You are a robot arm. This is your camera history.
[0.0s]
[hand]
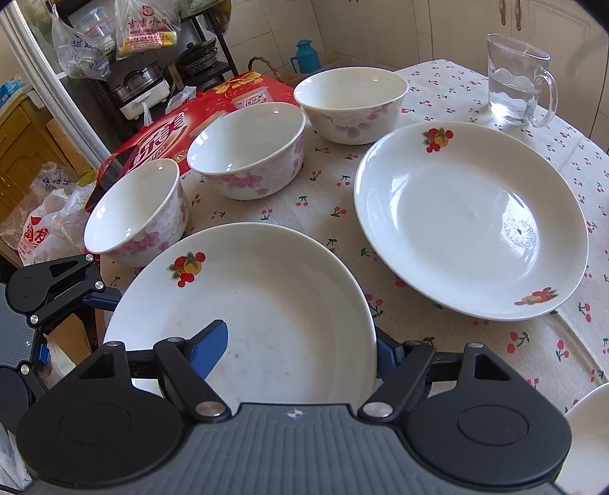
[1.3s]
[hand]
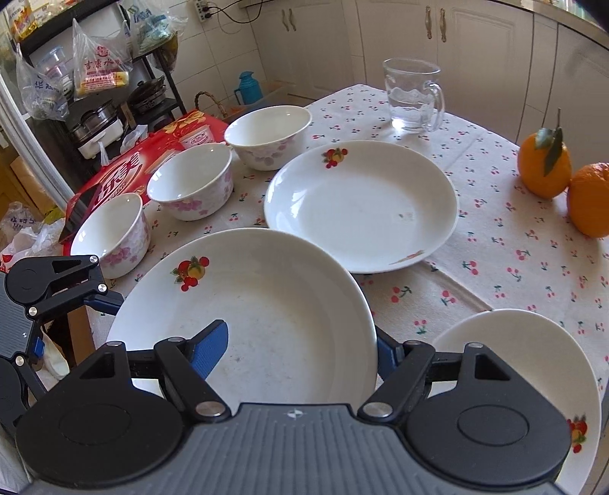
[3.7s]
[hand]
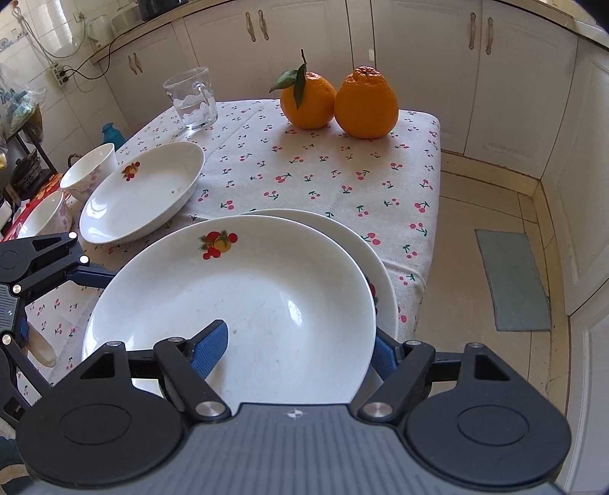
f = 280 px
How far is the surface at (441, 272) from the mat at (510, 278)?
0.257 metres
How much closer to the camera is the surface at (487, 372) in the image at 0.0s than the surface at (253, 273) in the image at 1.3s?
0.098 metres
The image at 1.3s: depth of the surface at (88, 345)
0.485 metres
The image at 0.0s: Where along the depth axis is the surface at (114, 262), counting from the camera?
0.255 metres
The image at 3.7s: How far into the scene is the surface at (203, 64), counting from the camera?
1.060 metres
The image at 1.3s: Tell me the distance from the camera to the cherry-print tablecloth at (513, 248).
0.217 metres
